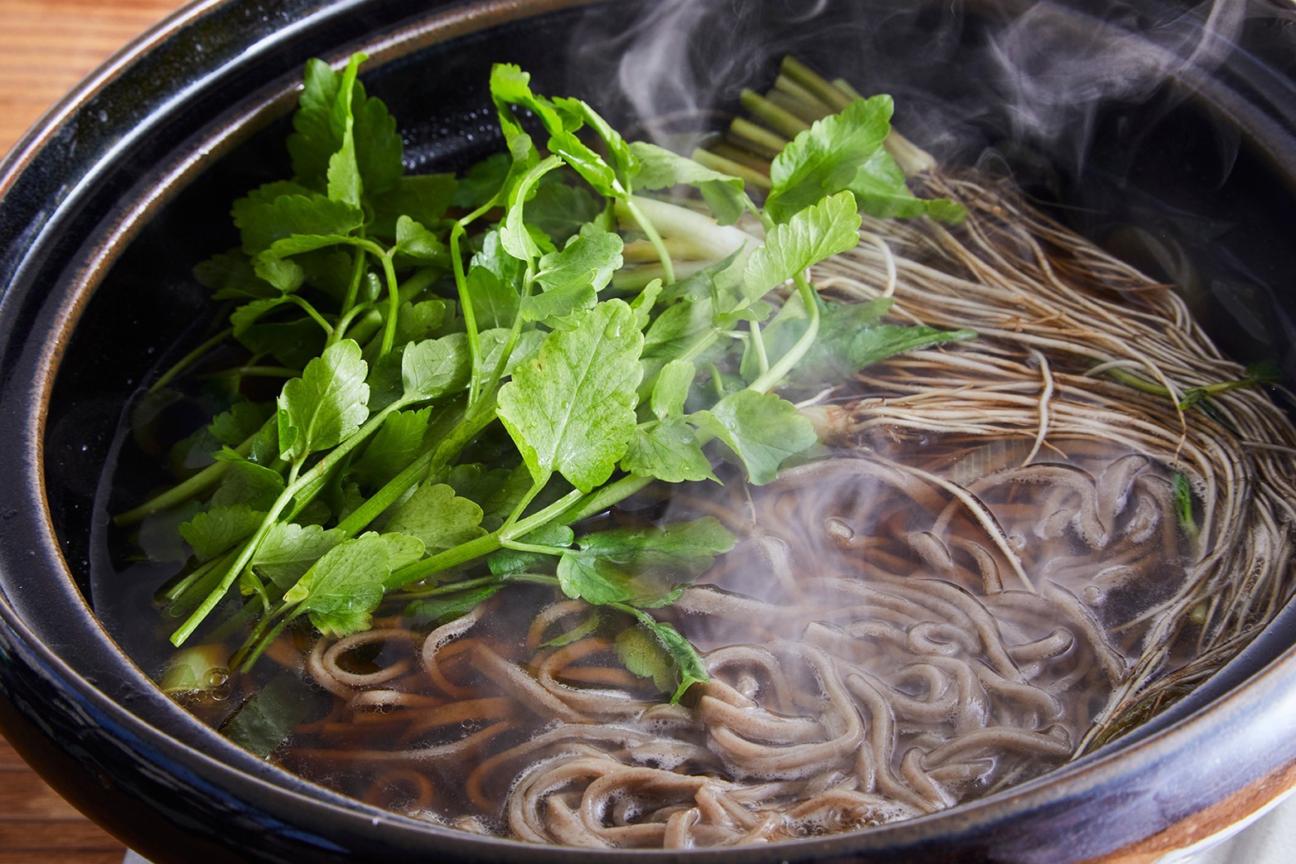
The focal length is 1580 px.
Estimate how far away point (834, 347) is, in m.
0.33
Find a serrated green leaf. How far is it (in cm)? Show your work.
Location: (579, 395)
Edge pixels: (542, 480), (617, 301)
Size in the image = sqrt((617 - 542)**2 + (480 - 301)**2) = 194 px
Actual size ~ 3.4 cm
Depth = focal length * actual size / size in the image = 1580 * 3.4 / 194 = 27.7 cm
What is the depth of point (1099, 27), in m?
0.36
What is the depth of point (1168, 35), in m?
0.35
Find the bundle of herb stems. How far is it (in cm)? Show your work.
Location: (524, 354)
Edge pixels: (122, 522), (951, 205)
Size in the image = sqrt((951 - 122)**2 + (522 - 205)**2) = 888 px
Actual size ~ 17.0 cm
Depth = focal length * actual size / size in the image = 1580 * 17.0 / 888 = 30.2 cm
